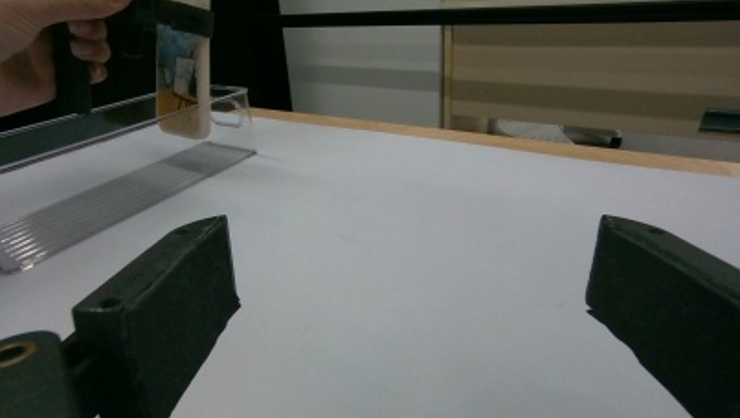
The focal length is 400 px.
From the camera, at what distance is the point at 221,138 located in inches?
17.06

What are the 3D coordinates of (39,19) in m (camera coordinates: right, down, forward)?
(-0.232, -0.134, 0.282)

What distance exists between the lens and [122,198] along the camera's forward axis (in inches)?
14.66

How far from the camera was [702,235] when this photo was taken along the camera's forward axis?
0.267m

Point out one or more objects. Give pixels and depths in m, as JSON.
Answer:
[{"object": "case", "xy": [184, 70], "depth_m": 0.387}, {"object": "rack", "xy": [105, 208], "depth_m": 0.358}]

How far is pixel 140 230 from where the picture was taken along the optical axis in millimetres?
328

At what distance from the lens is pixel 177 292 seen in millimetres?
71

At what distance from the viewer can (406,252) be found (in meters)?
0.276

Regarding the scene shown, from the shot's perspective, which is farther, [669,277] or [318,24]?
[318,24]

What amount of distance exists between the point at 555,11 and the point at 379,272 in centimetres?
97.5

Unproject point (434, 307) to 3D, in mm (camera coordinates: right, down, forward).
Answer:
(37, 56, 229)

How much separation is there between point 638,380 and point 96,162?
1.498 ft

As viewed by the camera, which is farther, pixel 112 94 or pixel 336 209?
pixel 112 94

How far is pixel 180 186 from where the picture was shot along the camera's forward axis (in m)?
0.389

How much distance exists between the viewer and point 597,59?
3.995 ft

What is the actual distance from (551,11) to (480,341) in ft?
3.316

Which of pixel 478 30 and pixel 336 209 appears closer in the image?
pixel 336 209

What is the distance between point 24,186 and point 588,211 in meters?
0.496
